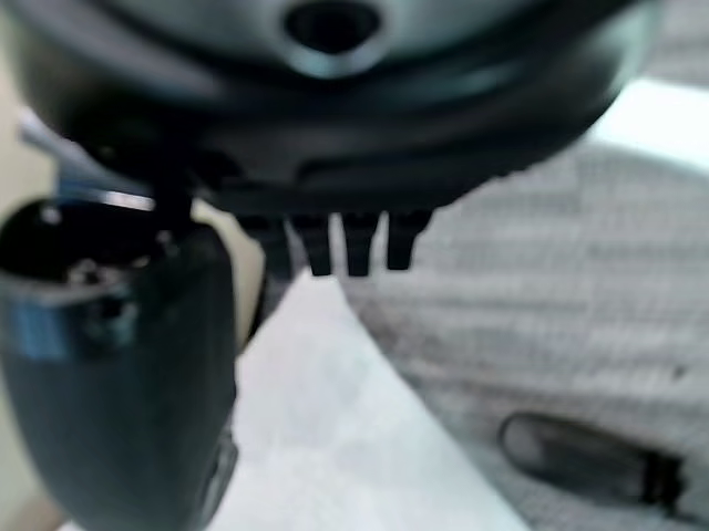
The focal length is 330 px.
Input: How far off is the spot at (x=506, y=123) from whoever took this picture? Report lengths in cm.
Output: about 5.0 cm
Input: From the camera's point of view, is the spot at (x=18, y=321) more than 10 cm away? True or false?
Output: false
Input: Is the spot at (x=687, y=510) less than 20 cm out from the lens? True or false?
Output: false
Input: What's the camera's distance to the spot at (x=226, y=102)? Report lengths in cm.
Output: about 4.6 cm
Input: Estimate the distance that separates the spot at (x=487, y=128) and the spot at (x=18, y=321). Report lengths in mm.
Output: about 88 mm
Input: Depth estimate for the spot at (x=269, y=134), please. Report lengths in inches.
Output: about 2.0 in
